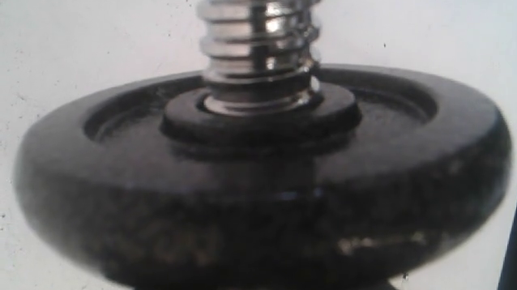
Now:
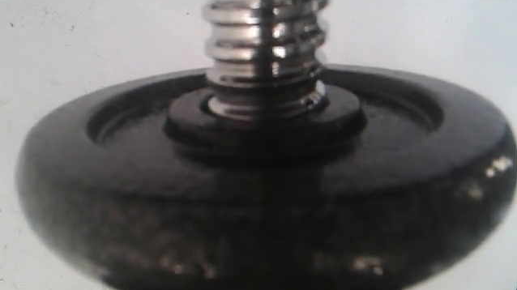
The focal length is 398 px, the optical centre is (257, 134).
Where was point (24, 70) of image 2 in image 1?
out of view
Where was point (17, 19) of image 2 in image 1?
out of view
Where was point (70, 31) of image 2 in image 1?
out of view
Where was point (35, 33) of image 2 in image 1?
out of view
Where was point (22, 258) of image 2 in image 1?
out of view
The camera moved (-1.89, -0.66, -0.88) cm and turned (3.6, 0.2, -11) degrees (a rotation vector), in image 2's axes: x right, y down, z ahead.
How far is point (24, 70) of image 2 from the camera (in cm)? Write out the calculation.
Same point in image 1: out of view, so can't triangulate
Estimated depth ~ 15.2 cm
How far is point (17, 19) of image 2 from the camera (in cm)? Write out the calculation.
Same point in image 1: out of view, so can't triangulate
Estimated depth ~ 15.1 cm
